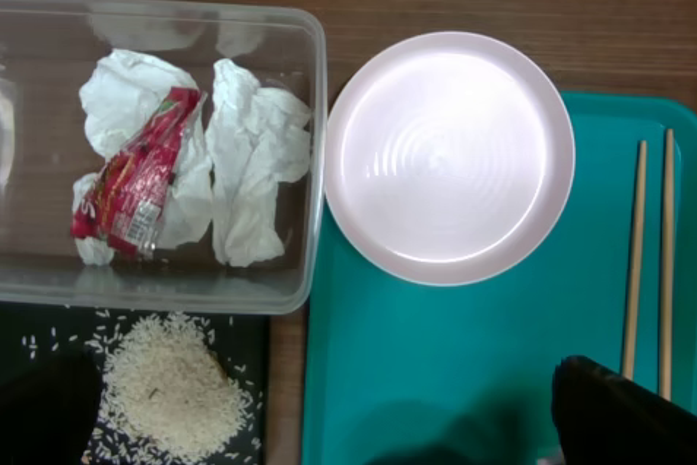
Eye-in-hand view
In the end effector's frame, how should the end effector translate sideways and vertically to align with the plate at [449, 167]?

right by 9.4 centimetres and down by 6.4 centimetres

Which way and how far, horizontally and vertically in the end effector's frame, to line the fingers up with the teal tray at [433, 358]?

right by 8.4 centimetres and down by 20.5 centimetres

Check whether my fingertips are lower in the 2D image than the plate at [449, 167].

yes

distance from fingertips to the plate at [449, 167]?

30.0 centimetres

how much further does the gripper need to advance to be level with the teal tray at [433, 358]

21.7 centimetres

